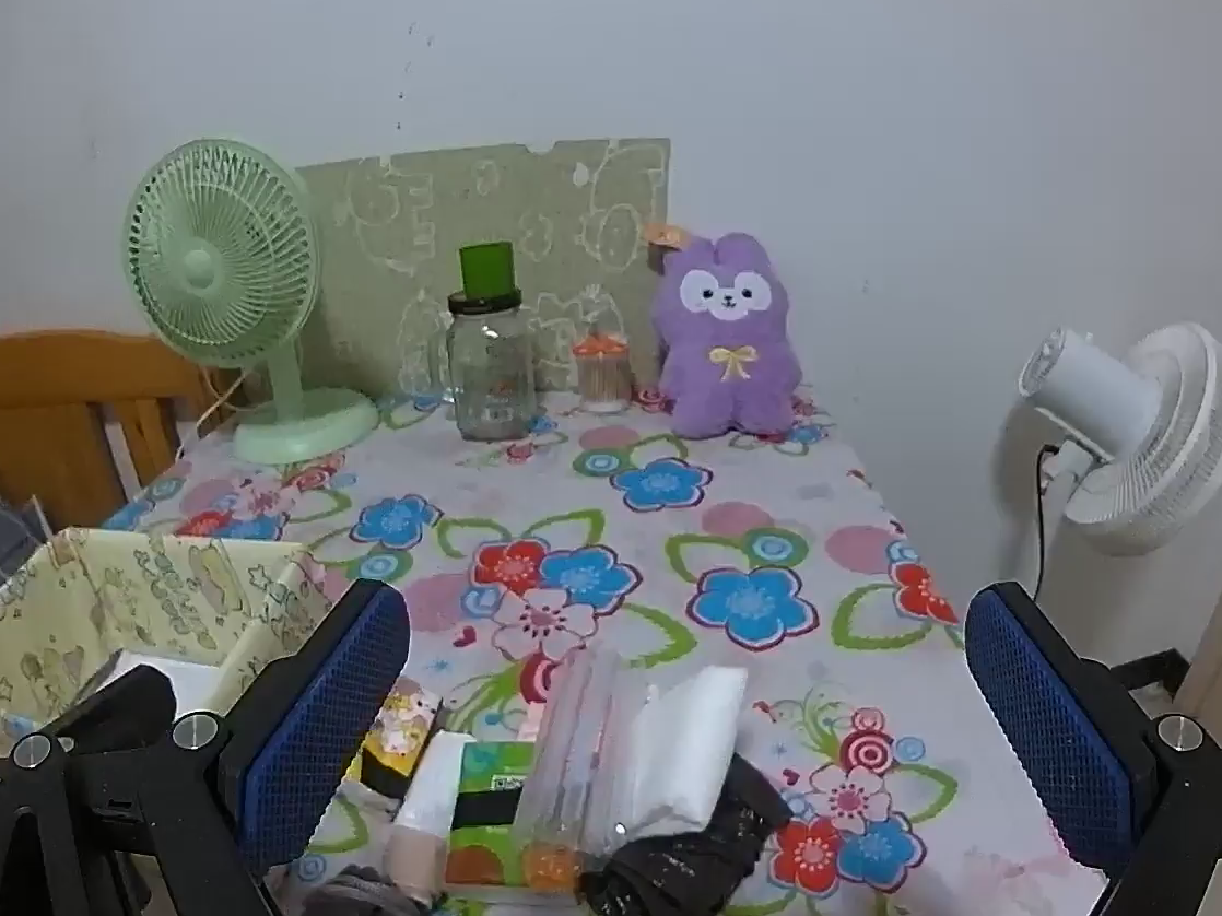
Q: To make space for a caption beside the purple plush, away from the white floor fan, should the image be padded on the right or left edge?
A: left
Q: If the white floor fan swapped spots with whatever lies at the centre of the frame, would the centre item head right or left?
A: right
